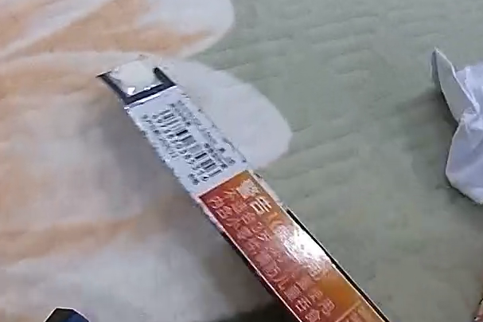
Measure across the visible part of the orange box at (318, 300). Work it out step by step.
True size ≈ 1.5 cm
Opposite edges: (297, 320), (346, 275)
Size in pixels = √((346 − 297)² + (320 − 275)²) = 67 px
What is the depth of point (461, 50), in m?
0.193
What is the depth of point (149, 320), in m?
0.108
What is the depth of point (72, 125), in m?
0.130
